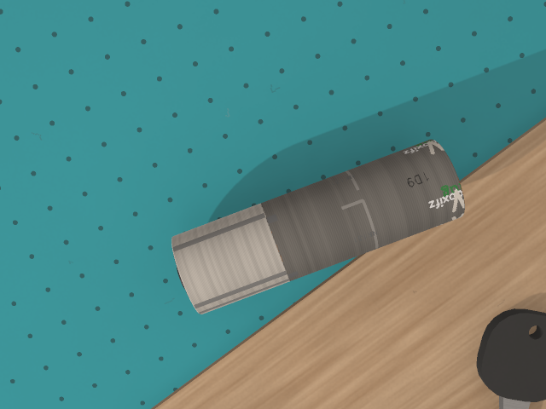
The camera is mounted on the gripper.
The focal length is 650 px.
In this photo, of the spot at (153,365) and the battery located at (318,226), the one closer to the camera is the battery located at (318,226).
From where the picture was taken, the key located at (525,357) is about 7.1 inches away.
The z-distance from the camera to the spot at (167,171) is 6.7 inches.
